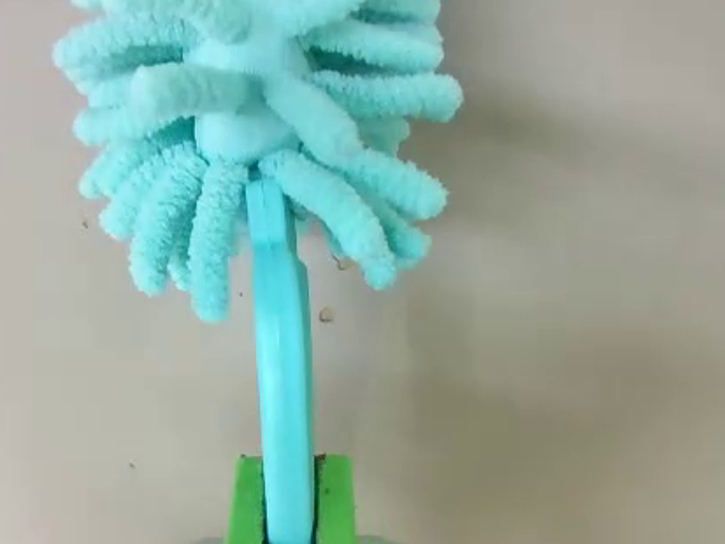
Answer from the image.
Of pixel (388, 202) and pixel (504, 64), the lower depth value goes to pixel (388, 202).
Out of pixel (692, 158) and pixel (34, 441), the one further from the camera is pixel (34, 441).
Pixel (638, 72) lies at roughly 18.2 centimeters from the camera.
